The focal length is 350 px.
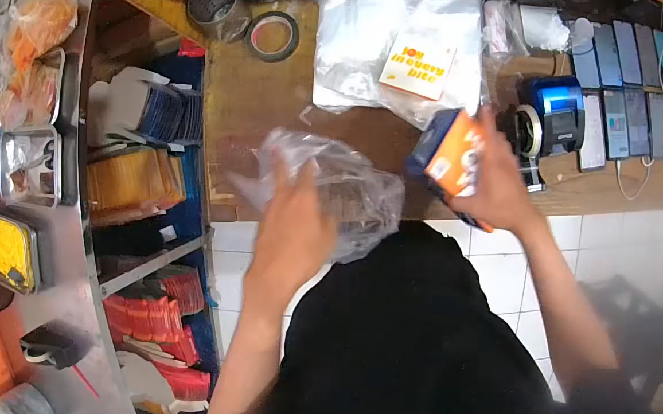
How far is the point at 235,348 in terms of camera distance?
1.124ft

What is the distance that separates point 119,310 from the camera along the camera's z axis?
117.1 cm

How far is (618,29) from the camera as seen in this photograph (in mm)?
557

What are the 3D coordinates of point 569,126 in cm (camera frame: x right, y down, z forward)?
(45.5, -14.9, 55.3)

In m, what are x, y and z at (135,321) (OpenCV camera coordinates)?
(-0.758, 0.447, 1.165)

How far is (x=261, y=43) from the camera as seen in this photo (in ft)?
2.069

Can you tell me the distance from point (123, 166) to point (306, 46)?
0.872m

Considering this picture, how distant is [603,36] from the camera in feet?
1.862

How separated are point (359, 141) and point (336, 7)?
263 mm

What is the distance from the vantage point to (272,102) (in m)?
0.665

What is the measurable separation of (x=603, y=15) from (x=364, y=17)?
1.969 feet

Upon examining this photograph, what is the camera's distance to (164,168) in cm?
127.9

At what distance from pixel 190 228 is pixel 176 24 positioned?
1114 millimetres

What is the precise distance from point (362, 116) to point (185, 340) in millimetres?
1343

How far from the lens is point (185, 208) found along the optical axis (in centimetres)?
144.4

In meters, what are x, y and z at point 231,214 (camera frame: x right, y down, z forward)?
(-0.205, 0.016, 0.711)

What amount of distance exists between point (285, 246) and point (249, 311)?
0.250ft

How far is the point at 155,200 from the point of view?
1189 millimetres

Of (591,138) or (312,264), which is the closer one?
(312,264)
